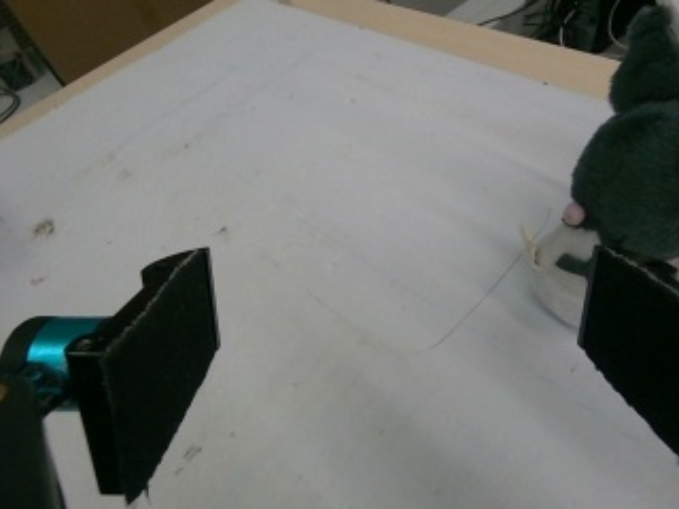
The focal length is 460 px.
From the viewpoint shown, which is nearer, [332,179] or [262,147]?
[332,179]

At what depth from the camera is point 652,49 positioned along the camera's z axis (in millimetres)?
179

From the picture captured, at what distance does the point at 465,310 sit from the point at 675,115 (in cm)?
12.5

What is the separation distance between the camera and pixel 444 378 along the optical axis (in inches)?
8.67

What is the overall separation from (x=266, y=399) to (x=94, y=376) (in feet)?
0.573

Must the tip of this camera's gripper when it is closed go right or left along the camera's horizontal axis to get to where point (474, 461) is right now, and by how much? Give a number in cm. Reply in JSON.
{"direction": "right", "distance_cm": 4.6}

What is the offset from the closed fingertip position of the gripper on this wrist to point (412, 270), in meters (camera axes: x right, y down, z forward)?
(0.031, 0.003, 0.151)

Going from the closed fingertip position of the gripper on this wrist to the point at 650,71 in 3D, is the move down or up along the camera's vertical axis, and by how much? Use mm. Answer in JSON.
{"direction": "up", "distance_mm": 79}

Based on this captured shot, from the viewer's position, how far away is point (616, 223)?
0.585 ft

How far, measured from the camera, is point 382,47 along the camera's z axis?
41.7 cm

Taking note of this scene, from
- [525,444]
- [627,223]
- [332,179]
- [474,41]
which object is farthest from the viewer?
[474,41]

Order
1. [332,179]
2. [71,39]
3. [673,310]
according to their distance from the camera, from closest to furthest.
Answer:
[673,310] → [332,179] → [71,39]

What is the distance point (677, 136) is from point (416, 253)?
0.459 ft

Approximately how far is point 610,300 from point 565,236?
12.1cm

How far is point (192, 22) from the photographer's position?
56.3 cm

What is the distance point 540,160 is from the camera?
0.975ft

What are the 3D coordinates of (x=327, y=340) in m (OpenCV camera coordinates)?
(-0.006, 0.045, 0.244)

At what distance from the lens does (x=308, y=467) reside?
0.675ft

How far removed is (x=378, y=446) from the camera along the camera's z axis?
8.07 inches

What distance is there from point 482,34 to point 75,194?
37.2 centimetres

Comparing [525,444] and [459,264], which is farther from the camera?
[459,264]

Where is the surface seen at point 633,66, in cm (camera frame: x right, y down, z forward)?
(12.0, -7.7, 18.5)

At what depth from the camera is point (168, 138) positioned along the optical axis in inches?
15.76

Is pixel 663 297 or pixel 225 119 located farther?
pixel 225 119

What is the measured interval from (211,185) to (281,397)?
0.600 feet

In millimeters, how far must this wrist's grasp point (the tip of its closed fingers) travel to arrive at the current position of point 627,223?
119

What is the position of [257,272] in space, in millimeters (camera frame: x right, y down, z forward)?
(-50, 11, 284)
